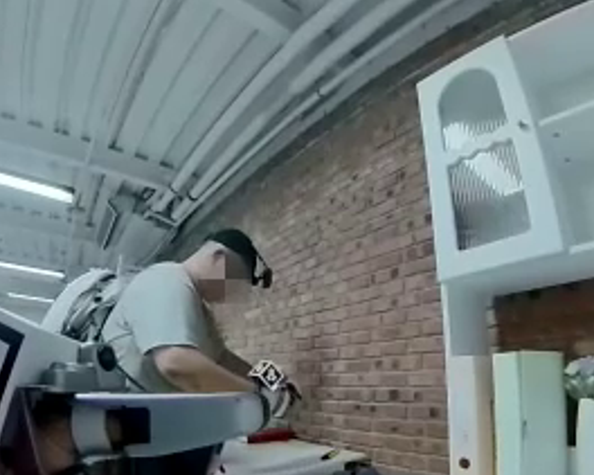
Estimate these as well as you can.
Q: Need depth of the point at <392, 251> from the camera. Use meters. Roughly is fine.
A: About 1.31 m from the camera.
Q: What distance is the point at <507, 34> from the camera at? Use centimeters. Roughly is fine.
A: 115 cm.
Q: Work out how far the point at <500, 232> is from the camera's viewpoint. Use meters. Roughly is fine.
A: It's roughly 0.68 m from the lens.
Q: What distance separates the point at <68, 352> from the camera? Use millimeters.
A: Estimated at 210 mm.
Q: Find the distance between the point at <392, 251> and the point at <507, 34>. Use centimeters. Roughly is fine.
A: They're about 100 cm apart.
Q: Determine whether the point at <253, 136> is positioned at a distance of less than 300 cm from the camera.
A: Yes
